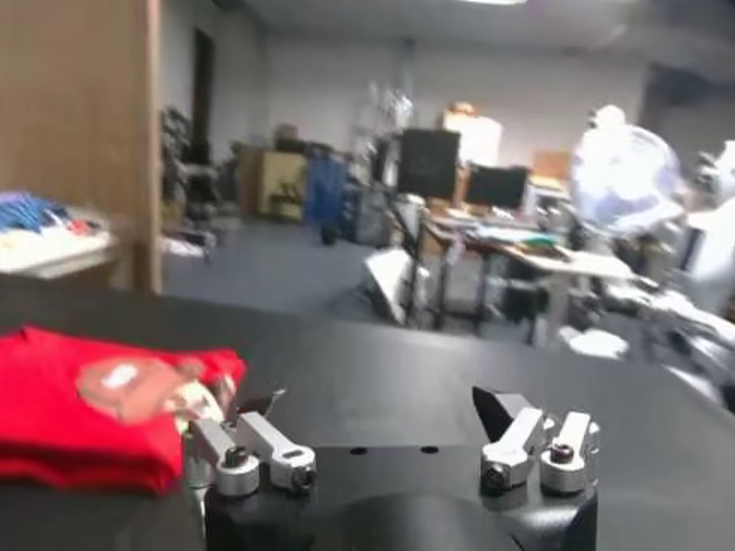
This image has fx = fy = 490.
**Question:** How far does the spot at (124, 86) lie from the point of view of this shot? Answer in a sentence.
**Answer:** Its depth is about 147.4cm.

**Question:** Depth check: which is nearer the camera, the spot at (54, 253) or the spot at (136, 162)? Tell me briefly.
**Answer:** The spot at (54, 253), I think.

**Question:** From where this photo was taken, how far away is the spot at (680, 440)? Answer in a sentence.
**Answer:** Its depth is about 47.8cm.

